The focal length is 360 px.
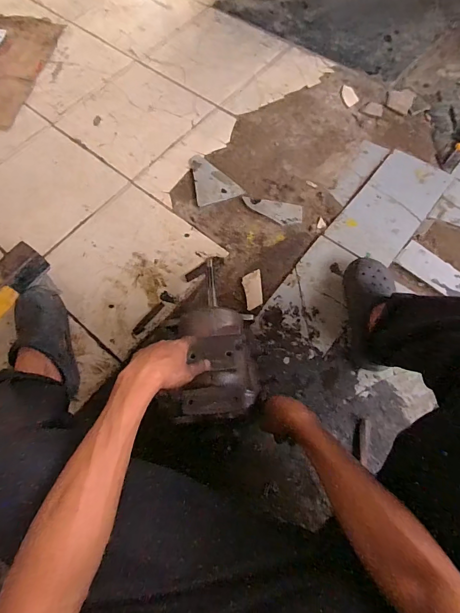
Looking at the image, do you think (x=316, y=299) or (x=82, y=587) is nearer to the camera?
(x=82, y=587)

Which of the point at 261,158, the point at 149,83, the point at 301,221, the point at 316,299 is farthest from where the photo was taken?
the point at 149,83

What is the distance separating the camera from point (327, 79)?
4.012 feet

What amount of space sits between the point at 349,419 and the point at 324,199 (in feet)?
2.007

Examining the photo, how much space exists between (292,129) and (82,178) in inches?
26.81

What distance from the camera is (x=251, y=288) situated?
0.928 metres

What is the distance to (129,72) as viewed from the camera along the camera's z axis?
1300 millimetres

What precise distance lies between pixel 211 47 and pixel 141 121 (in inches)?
17.42

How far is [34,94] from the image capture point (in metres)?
1.273

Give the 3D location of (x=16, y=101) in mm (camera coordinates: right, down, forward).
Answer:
(-751, -722, 1277)

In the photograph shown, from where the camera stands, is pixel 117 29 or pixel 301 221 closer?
pixel 301 221

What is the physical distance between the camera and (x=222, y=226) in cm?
102.1

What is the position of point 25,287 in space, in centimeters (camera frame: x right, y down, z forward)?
(-47.5, -4.5, 84.1)

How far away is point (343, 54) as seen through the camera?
130.8 cm

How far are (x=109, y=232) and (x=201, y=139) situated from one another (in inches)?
16.59

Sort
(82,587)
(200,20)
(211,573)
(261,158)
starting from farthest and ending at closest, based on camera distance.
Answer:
(200,20) > (261,158) > (211,573) > (82,587)

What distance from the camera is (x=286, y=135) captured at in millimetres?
1157

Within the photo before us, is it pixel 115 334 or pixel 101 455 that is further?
pixel 115 334

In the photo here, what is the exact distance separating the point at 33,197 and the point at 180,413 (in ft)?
2.876

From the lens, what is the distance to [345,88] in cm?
118.5

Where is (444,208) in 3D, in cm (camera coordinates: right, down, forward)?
(59.5, -27.1, 100.5)

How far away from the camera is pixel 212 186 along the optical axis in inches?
41.93

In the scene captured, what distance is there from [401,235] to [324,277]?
0.827ft
